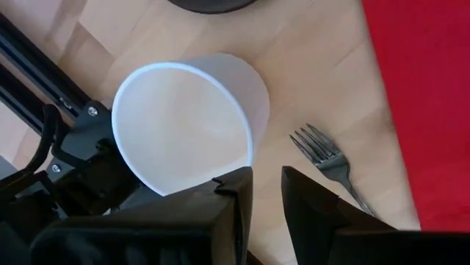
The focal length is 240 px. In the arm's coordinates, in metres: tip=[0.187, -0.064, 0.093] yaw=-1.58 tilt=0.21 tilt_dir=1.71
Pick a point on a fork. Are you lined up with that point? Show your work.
Fork: pixel (325, 155)
Spot straight below the gripper: (275, 110)
Gap right in the picture ≈ 0.048 m
Gap up in the picture ≈ -0.039 m
Picture right, in the arm's axes = (cos(yaw), sin(yaw)) = (cos(-1.58), sin(-1.58)) = (-0.009, -1.000)
Picture up, in the arm's axes = (-sin(yaw), cos(yaw)) = (1.000, -0.009)
Move = gap right × picture right + gap up × picture up = 0.048 × (-0.009, -1.000) + (-0.039) × (1.000, -0.009) = (-0.039, -0.048) m
Target = tip + move = (0.187, -0.064) + (-0.039, -0.048) = (0.148, -0.112) m
Distance to move = √((-0.039)² + (-0.048)²) = 0.062 m
Lined up (within 0.02 m)? 0.062 ≥ 0.02, so no
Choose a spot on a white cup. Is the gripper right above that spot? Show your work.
White cup: pixel (189, 115)
Spot straight below the gripper: (275, 110)
Gap right in the picture ≈ -0.063 m
Gap up in the picture ≈ 0.004 m
Picture right, in the arm's axes = (cos(yaw), sin(yaw)) = (cos(-1.58), sin(-1.58)) = (-0.009, -1.000)
Picture up, in the arm's axes = (-sin(yaw), cos(yaw)) = (1.000, -0.009)
Move = gap right × picture right + gap up × picture up = -0.063 × (-0.009, -1.000) + 0.004 × (1.000, -0.009) = (0.005, 0.063) m
Target = tip + move = (0.187, -0.064) + (0.005, 0.063) = (0.192, -0.001) m
Distance to move = √(0.005² + 0.063²) = 0.063 m
Lined up (within 0.02 m)? 0.063 ≥ 0.02, so no
